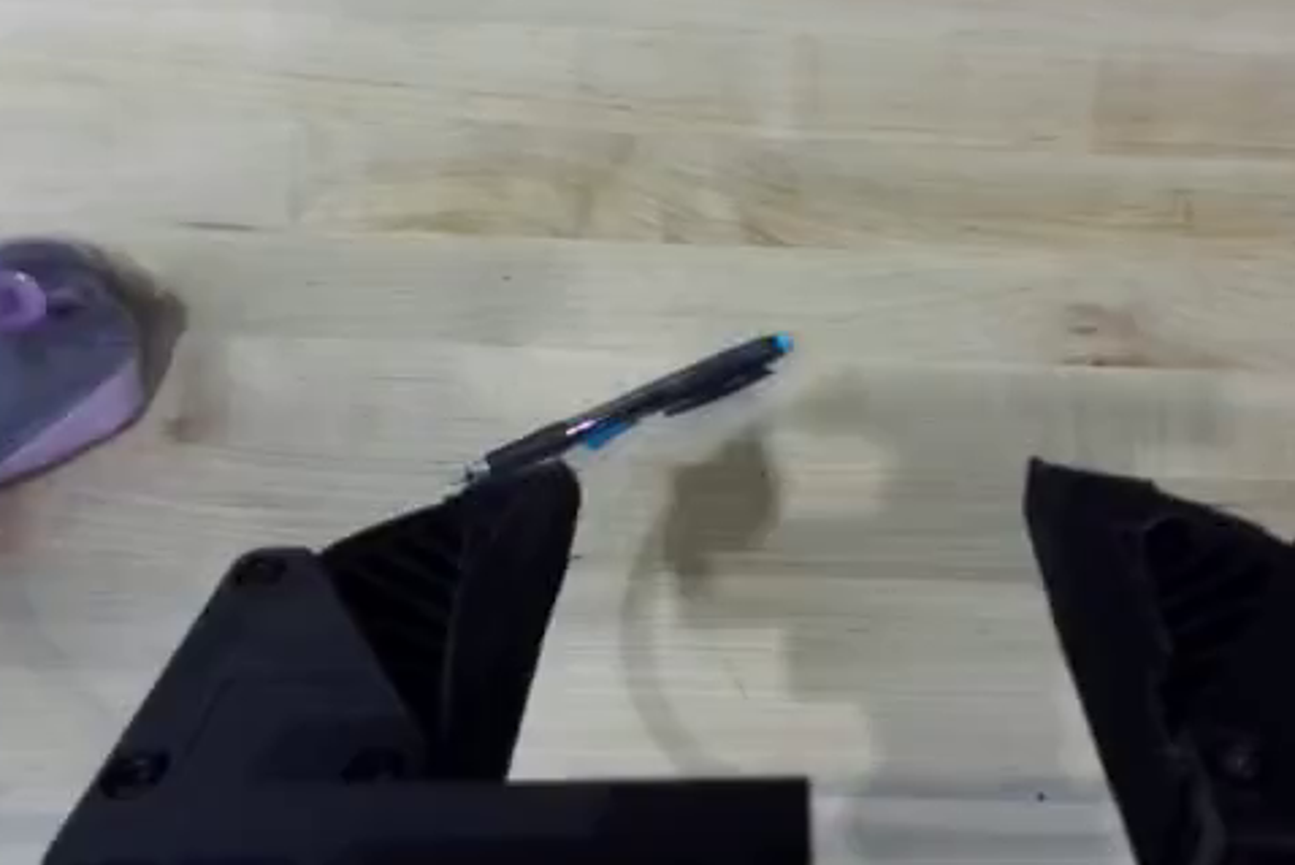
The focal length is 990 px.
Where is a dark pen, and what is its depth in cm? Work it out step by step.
Position in the image: (738, 364)
Edges: (466, 482), (793, 344)
Size in the image = sqrt((793 - 466)^2 + (482 - 344)^2) = 355 px
Actual size: about 14.5 cm
Distance = focal length * actual size / size in the image = 990 * 14.5 / 355 = 40.4 cm
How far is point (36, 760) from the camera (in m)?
0.395
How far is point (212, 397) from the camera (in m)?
0.404
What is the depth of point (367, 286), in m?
0.409
